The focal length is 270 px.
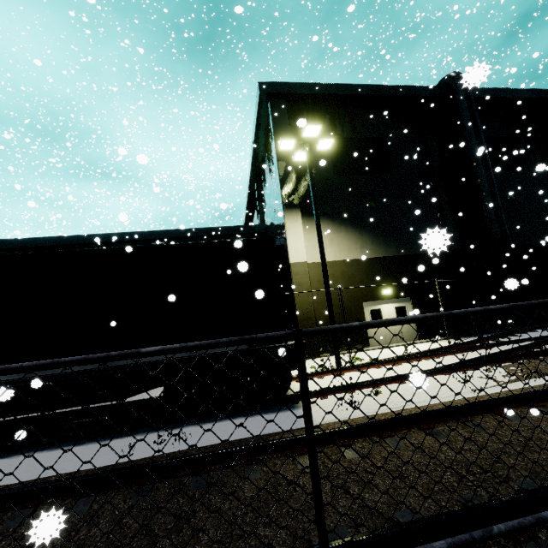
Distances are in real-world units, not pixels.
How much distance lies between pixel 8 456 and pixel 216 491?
15.6 feet

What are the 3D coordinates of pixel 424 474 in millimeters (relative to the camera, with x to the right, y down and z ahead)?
(1826, 2440, 3330)

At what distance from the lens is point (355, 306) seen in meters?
15.3

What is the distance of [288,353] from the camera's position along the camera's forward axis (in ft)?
21.1

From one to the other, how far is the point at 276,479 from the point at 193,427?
2746 mm

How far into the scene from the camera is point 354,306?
50.2 ft

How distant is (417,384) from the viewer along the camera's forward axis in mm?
2730

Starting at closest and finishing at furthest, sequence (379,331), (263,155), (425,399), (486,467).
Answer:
(486,467) → (425,399) → (379,331) → (263,155)

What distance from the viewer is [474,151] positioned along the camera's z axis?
16.3m

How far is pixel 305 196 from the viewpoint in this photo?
52.7 ft

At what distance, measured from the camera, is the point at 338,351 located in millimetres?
10883

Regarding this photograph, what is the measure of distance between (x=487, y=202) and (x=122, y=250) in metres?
18.7

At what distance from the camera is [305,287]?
47.9 ft

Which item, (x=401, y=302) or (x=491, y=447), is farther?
(x=401, y=302)

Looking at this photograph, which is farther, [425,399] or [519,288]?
[519,288]

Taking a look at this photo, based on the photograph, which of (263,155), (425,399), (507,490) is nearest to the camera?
(507,490)

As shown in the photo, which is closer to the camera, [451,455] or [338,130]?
[451,455]

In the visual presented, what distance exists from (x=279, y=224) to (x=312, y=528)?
17398mm

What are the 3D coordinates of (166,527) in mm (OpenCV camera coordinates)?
(-1152, 2722, 2938)

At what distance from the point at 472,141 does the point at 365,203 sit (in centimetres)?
729

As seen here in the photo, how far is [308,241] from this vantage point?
15.6 m

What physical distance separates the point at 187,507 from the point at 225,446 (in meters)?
1.65

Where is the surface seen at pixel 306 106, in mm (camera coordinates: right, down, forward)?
(2012, -10491, 17172)
